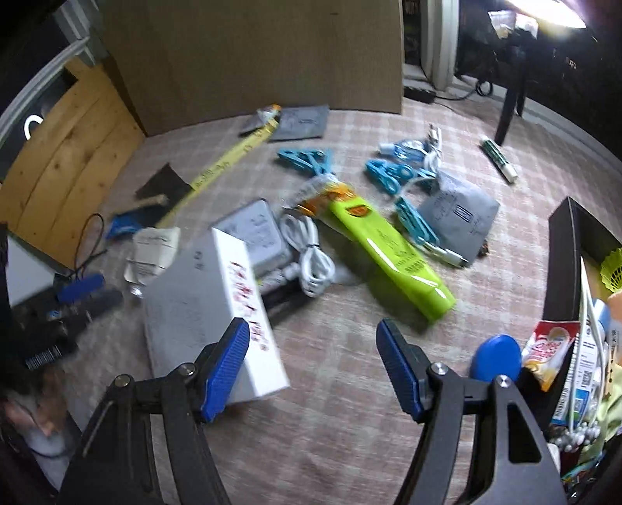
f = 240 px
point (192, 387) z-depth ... 2.6 inches
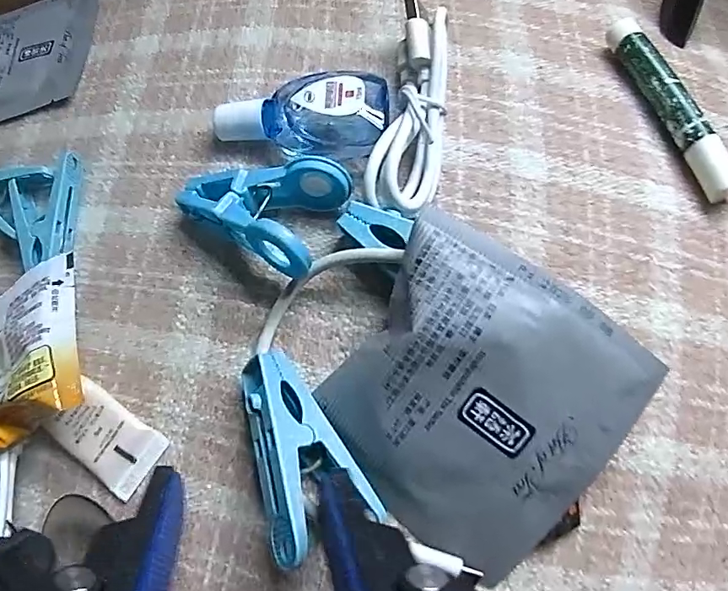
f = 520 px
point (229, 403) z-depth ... 5.4 inches
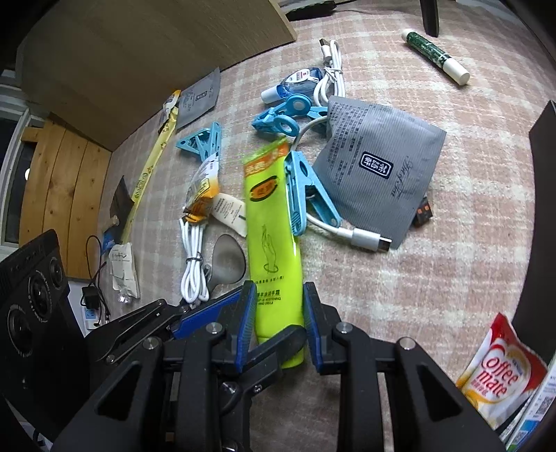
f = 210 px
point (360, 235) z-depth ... 4.3 inches
